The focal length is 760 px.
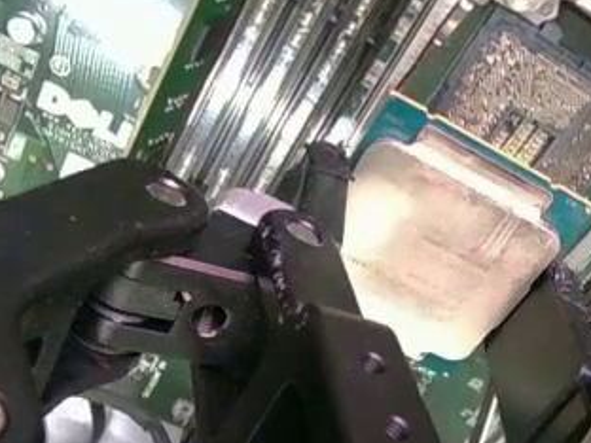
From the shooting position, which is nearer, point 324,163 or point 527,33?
point 324,163

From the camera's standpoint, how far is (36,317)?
0.08 meters

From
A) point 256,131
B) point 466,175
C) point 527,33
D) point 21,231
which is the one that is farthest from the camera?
point 256,131

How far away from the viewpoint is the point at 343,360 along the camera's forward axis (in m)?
0.08

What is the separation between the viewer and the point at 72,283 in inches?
3.36

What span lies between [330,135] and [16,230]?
122 millimetres

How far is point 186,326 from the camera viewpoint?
0.10 metres

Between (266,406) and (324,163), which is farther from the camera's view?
(324,163)

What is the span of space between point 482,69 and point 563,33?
0.02 metres

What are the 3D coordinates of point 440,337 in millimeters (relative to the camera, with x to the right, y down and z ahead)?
(30, 24, 154)

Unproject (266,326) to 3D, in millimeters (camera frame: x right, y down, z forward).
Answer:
(-4, 14, 102)

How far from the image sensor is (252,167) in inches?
8.12

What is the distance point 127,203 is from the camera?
10.1 cm

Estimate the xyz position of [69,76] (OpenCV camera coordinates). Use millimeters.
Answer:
(-57, -36, 202)

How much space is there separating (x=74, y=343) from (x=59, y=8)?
12.0cm

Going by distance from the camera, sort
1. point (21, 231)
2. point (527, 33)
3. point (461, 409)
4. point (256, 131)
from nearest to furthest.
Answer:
point (21, 231), point (527, 33), point (256, 131), point (461, 409)

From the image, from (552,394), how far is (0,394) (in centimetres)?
9.2

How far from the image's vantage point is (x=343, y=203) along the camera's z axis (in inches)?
5.16

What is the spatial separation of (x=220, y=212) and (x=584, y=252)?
0.13 metres

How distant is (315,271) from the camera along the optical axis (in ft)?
0.34

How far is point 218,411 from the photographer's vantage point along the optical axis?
0.10 metres

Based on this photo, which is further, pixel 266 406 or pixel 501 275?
pixel 501 275

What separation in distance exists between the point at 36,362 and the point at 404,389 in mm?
42
